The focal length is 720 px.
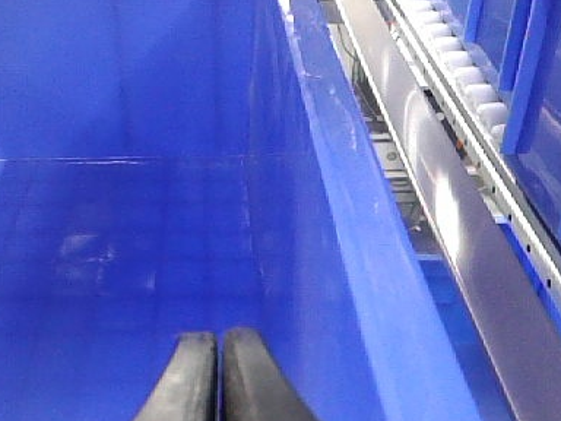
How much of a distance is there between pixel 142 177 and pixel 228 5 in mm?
134

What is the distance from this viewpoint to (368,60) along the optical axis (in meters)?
0.650

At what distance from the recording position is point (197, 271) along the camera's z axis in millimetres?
427

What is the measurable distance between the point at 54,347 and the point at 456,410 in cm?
27.9

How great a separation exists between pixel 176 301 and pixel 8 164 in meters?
0.201

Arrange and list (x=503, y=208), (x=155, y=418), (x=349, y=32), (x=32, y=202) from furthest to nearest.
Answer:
(x=349, y=32) > (x=503, y=208) > (x=32, y=202) > (x=155, y=418)

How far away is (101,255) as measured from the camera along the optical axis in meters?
0.437

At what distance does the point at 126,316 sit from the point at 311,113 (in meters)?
0.201

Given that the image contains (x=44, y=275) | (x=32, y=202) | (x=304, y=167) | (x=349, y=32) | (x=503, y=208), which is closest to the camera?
(x=304, y=167)

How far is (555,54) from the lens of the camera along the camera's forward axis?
18.92 inches

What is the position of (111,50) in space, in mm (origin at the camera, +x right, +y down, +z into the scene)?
(-114, -109, 483)

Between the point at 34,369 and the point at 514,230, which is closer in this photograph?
the point at 34,369

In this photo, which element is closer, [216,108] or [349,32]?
[216,108]

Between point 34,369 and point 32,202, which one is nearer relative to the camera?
point 34,369

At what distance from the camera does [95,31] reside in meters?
0.474

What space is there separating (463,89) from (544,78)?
159mm

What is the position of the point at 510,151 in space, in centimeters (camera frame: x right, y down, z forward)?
(17.1, -4.4, 56.4)

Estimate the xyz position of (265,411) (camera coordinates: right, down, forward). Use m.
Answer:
(-0.002, 0.025, 0.090)

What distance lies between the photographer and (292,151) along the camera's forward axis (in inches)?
10.84

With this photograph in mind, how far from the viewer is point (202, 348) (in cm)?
10.8

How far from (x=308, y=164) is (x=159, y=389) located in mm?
148

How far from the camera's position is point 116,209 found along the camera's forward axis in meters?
0.477

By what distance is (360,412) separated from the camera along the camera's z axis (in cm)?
15.8
